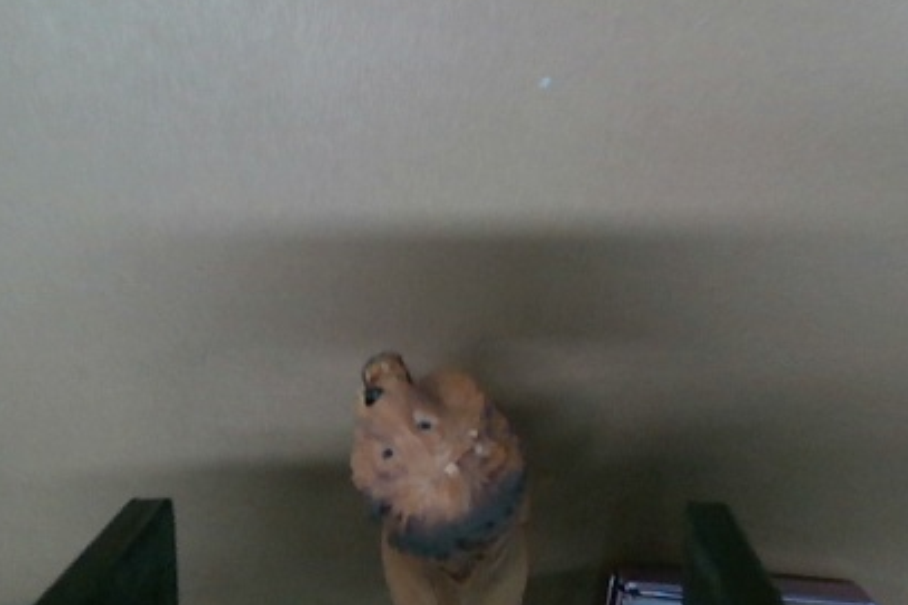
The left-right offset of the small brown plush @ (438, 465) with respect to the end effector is 2 mm right.
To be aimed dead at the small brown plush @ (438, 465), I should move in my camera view up.
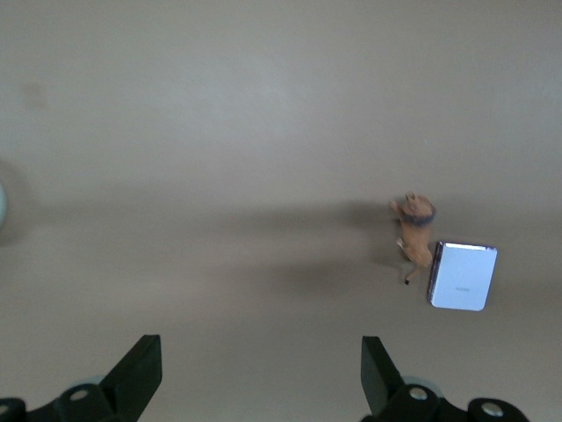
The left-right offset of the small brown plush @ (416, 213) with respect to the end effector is 153 mm right.
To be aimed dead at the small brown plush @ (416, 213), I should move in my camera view up.
